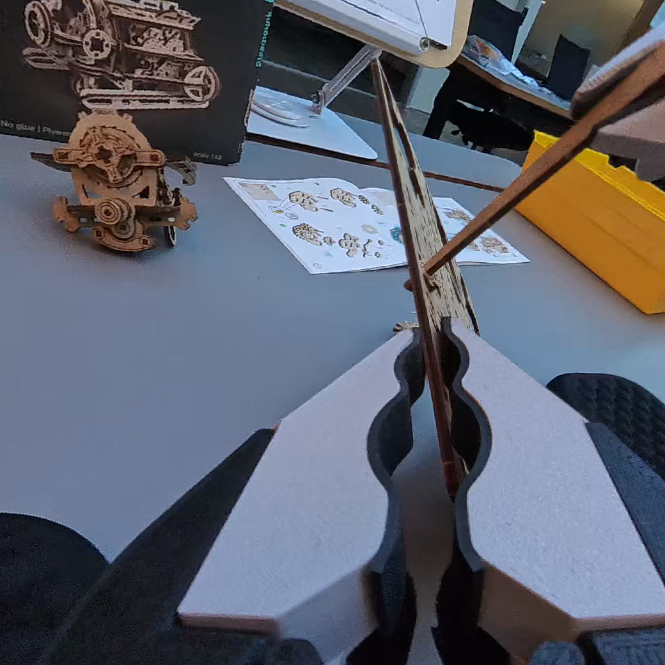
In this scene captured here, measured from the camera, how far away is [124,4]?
1.276 ft

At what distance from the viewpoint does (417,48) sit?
1.869ft

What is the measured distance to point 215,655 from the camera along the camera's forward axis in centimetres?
6.2

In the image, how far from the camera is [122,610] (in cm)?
6.9

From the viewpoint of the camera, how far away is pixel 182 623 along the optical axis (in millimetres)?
67

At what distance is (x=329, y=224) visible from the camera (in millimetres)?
464

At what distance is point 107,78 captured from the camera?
1.358 feet

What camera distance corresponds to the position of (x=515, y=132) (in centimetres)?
299.9

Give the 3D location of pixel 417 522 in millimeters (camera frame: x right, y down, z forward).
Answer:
(42, 91, 234)

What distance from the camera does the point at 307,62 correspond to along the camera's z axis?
171.57 inches
